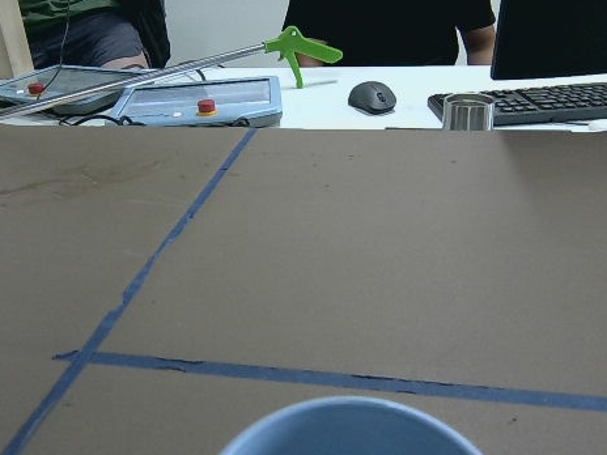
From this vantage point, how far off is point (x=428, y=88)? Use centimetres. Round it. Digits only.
116
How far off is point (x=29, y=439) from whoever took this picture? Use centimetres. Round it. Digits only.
30
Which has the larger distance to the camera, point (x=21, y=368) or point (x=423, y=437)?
point (x=21, y=368)
